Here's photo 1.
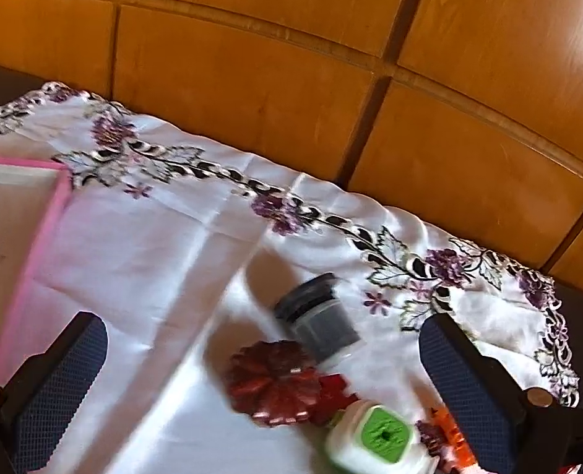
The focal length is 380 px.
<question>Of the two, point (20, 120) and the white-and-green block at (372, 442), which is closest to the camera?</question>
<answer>The white-and-green block at (372, 442)</answer>
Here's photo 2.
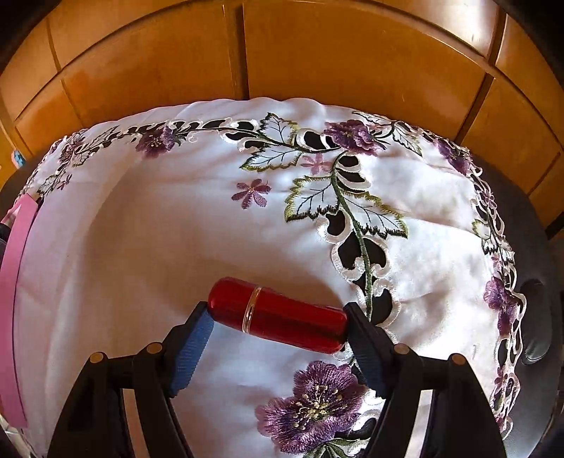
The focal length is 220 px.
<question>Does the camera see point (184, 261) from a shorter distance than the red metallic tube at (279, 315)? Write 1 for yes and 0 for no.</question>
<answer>0</answer>
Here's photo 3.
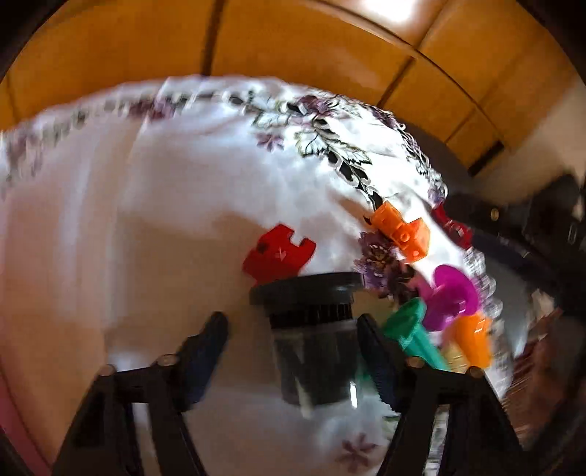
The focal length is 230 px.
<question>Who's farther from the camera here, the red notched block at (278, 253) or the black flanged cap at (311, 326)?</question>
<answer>The red notched block</answer>
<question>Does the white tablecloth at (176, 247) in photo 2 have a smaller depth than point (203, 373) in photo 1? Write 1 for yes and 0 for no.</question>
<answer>1</answer>
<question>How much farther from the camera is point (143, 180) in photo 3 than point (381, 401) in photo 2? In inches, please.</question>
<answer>1.7 inches</answer>
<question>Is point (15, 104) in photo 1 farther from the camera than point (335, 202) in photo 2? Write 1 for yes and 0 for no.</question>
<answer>1</answer>
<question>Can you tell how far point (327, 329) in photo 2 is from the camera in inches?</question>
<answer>3.7 inches</answer>
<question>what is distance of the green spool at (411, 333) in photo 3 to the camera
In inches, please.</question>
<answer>4.3 inches</answer>
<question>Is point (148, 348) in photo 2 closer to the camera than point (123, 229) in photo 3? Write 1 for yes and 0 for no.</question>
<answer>1</answer>
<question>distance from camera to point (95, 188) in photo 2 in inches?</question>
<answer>6.3 inches</answer>
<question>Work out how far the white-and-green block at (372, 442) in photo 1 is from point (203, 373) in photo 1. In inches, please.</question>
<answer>4.8 inches</answer>
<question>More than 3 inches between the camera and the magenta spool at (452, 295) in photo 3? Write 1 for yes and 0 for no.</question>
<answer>1</answer>
